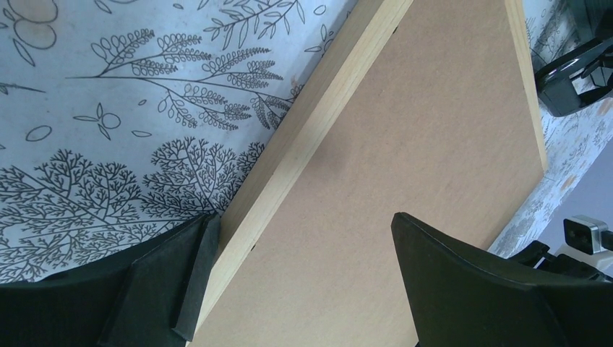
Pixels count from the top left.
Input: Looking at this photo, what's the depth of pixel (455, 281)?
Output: 87 millimetres.
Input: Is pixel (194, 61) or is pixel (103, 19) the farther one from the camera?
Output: Pixel (194, 61).
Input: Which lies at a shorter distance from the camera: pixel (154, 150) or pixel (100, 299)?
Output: Pixel (100, 299).
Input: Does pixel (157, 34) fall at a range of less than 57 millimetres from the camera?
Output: No.
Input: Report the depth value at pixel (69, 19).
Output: 89 millimetres.
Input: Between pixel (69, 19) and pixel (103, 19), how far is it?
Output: 8 millimetres.
